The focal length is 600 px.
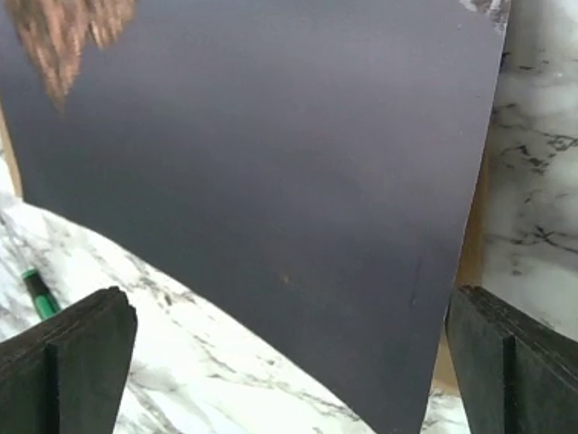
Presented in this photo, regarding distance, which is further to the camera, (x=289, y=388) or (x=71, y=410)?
(x=289, y=388)

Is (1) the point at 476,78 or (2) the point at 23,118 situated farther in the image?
(2) the point at 23,118

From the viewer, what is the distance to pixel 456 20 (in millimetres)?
145

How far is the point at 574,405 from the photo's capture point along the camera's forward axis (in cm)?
7.9

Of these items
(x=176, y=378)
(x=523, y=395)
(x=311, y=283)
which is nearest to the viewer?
(x=523, y=395)

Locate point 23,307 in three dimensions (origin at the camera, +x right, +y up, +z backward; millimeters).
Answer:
(-204, -70, -468)

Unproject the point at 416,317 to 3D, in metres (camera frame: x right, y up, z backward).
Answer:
(0.040, -0.032, -0.187)

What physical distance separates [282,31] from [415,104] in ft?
0.166

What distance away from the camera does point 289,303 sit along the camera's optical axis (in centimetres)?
23.2

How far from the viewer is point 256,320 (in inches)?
9.99

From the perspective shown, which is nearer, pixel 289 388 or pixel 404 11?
pixel 404 11

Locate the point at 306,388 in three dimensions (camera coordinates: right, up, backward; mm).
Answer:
(8, -72, -251)

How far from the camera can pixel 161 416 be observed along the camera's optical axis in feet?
1.202

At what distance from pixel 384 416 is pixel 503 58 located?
135mm

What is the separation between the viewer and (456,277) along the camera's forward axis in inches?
6.90

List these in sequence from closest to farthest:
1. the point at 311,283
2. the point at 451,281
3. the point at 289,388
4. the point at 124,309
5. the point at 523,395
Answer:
the point at 523,395, the point at 124,309, the point at 451,281, the point at 311,283, the point at 289,388

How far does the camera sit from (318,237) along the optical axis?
0.673 ft

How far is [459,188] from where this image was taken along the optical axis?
0.526 ft

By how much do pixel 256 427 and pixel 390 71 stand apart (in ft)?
0.647

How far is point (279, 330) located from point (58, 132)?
0.159 meters

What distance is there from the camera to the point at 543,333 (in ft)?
0.343

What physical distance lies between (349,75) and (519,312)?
8.6cm

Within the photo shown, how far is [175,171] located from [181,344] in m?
0.105
